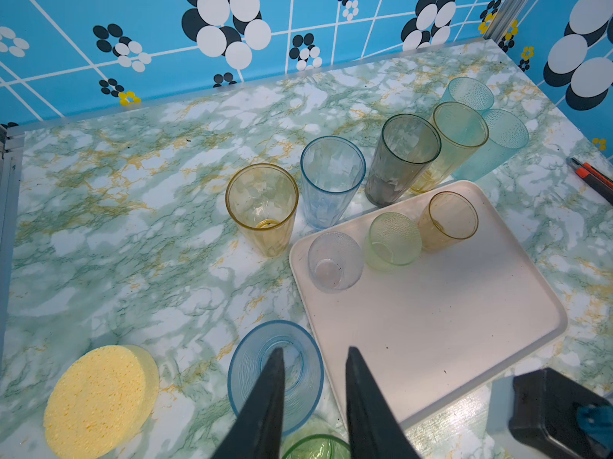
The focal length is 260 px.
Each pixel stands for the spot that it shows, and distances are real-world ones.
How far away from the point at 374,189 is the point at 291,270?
0.182 m

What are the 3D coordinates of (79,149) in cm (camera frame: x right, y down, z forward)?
(-40.7, -13.6, 46.4)

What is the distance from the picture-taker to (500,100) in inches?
22.91

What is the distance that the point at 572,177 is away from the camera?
20.02 inches

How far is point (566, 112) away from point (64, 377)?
107.2 centimetres

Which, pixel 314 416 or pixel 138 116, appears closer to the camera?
pixel 314 416

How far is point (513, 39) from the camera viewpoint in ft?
2.197

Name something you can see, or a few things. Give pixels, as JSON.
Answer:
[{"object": "ribbed blue glass", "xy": [304, 385]}, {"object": "pale-green short glass", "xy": [394, 240]}, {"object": "clear short glass", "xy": [335, 262]}, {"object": "short amber glass", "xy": [449, 220]}]

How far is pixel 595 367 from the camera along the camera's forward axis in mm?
379

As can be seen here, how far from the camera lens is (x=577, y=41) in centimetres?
55.3

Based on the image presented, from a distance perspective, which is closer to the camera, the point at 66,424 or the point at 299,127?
the point at 66,424

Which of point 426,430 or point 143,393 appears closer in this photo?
point 143,393

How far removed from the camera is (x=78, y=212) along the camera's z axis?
422 millimetres

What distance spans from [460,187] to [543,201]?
0.166m

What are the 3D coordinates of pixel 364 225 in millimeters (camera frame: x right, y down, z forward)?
(101, -7, 442)

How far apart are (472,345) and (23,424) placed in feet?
1.896

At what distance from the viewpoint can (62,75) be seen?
17.86 inches

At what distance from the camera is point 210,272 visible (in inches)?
15.79
